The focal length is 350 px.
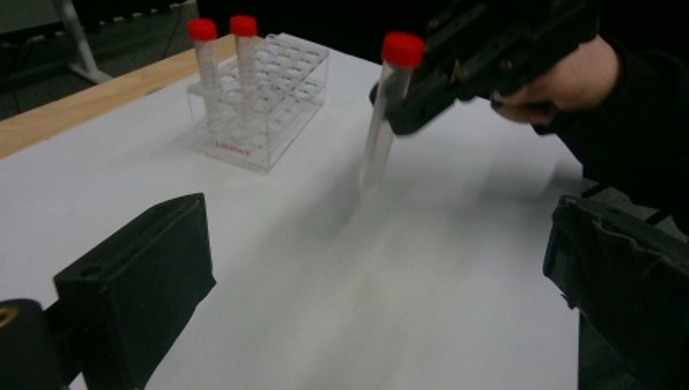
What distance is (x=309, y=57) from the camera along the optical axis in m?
0.395

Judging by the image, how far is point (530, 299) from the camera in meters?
0.278

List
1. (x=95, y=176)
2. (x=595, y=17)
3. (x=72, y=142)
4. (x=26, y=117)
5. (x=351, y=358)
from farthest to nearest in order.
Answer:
1. (x=26, y=117)
2. (x=72, y=142)
3. (x=95, y=176)
4. (x=351, y=358)
5. (x=595, y=17)

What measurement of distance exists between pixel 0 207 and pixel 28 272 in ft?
0.263

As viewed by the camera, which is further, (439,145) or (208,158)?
(439,145)

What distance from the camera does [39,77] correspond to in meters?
1.531

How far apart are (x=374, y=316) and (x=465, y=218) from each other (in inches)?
5.56

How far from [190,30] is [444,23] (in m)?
0.196

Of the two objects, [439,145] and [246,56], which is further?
[439,145]

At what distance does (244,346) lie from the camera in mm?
229

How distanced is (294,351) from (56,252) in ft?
0.640

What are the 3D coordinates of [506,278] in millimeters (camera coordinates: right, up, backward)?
(133, -68, -290)

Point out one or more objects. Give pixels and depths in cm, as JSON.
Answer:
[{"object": "tube", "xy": [387, 114], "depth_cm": 20.9}]

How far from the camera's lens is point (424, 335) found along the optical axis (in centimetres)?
24.8

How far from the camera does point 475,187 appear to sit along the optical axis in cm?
37.3

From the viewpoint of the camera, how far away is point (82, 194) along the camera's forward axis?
305 millimetres

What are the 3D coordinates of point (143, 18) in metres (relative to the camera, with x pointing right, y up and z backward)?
(-1.228, 1.083, -2.140)

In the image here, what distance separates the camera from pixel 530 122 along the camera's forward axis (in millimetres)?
266
